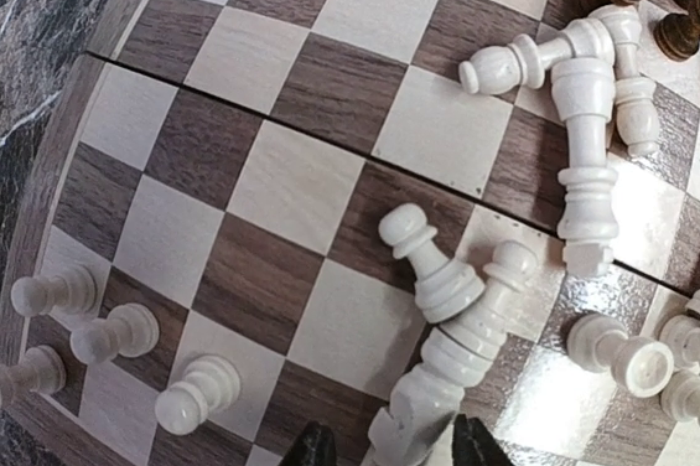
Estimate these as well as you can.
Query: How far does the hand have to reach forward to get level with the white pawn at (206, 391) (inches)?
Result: Roughly 0.2in.
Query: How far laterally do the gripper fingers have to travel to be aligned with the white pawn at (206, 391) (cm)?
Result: I'd say 4.7cm left.
